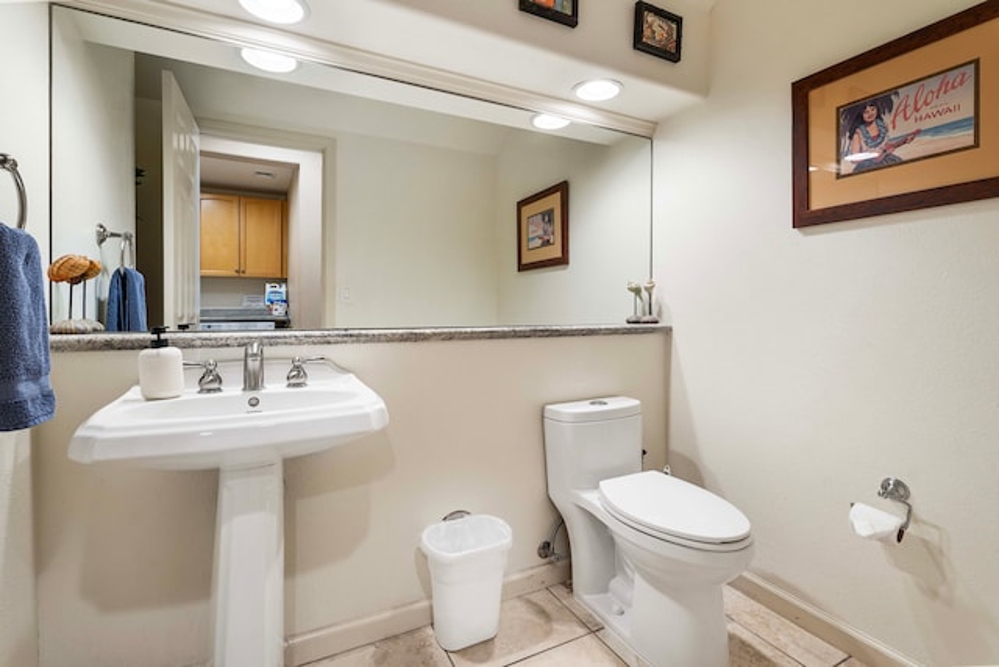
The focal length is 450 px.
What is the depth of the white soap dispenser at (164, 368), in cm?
107.9
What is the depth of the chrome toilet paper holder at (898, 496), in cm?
129.9
